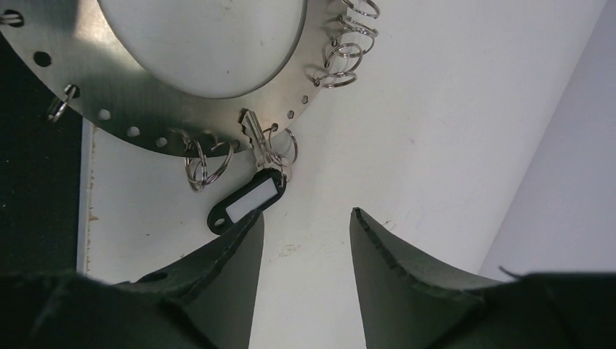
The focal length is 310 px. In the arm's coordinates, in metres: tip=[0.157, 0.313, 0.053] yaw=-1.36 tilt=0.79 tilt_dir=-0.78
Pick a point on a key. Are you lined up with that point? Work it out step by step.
Key: at (257, 195)
Where the gripper would land if lowered vertically: (263, 185)
Gap right in the picture ≈ -0.004 m
Gap up in the picture ≈ -0.006 m
Picture right, in the arm's axes = (cos(yaw), sin(yaw)) = (cos(-1.36), sin(-1.36)) = (0.209, -0.978)
Picture up, in the arm's axes = (-sin(yaw), cos(yaw)) = (0.978, 0.209)
Move = gap right · picture right + gap up · picture up = -0.004 · (0.209, -0.978) + (-0.006) · (0.978, 0.209) = (-0.007, 0.003) m
Target = tip + move = (0.157, 0.313) + (-0.007, 0.003) = (0.150, 0.316) m
Distance to move = √((-0.007)² + 0.003²) = 0.008 m
Lined up (within 0.02 m)? 0.008 < 0.02, so yes
